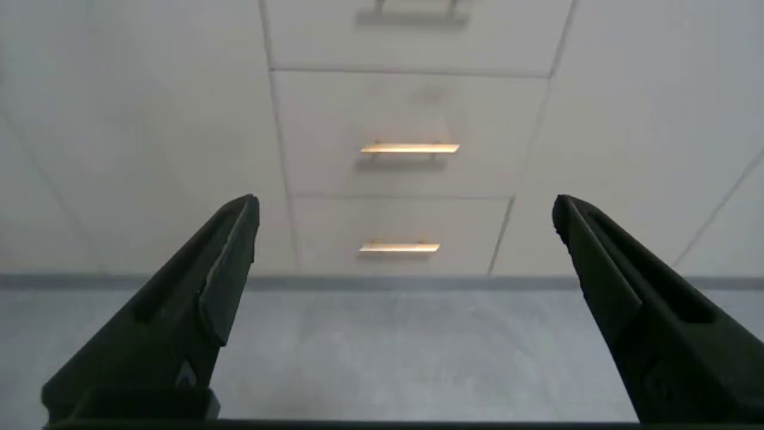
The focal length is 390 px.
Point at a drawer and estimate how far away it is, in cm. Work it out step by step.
Position in the image: (497, 37)
Opposite edges: (271, 38), (559, 38)
Span in pixels = 559 - 271 = 288 px
True span: about 40.3 cm
Distance from the camera = focal length * true span / span in pixels = 390 * 40.3 / 288 = 54.6 cm
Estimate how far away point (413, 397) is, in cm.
69.9
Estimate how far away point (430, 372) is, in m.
0.74
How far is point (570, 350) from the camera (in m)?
0.78
